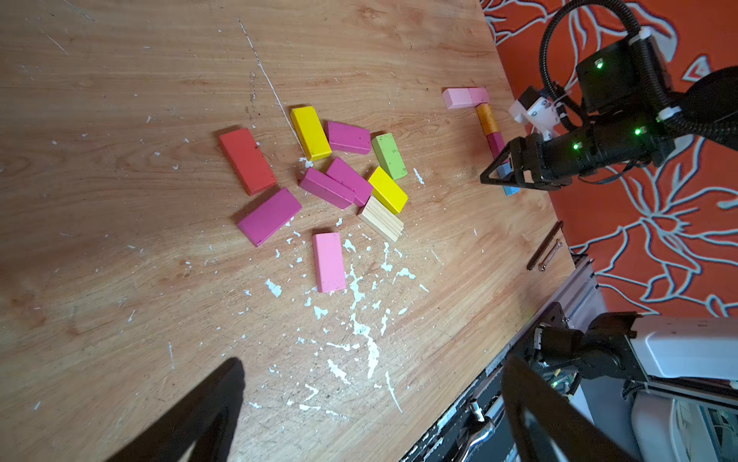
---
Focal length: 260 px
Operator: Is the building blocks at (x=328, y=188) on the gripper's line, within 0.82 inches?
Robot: no
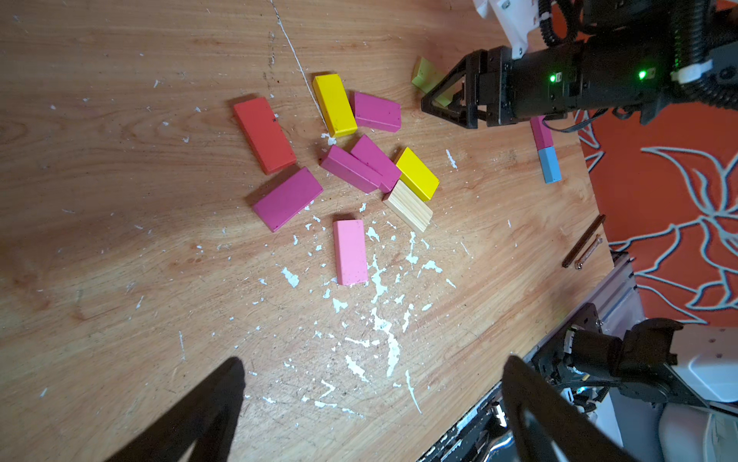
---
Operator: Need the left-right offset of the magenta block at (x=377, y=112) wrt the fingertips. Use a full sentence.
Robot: The lateral move that lines the hand up with the magenta block at (x=377, y=112) is 0.2 inches to the right.
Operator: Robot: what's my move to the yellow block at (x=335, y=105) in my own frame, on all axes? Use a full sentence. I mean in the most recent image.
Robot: Using the gripper's own axes, the move from the fingertips to the yellow block at (x=335, y=105) is 1.5 inches to the left, 2.7 inches up and 9.0 inches forward.
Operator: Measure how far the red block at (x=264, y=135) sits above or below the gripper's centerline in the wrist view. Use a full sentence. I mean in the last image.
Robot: In the wrist view, the vertical jog that puts the tool tip in line with the red block at (x=264, y=135) is 1.9 inches up.
